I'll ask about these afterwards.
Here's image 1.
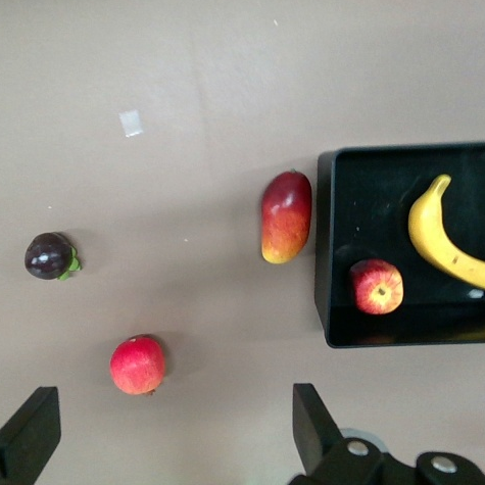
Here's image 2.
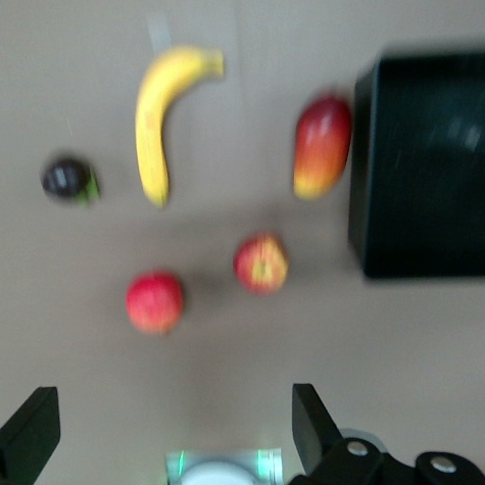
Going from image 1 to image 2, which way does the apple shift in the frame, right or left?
left

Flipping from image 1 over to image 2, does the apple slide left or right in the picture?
left

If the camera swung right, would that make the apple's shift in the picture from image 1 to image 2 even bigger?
yes

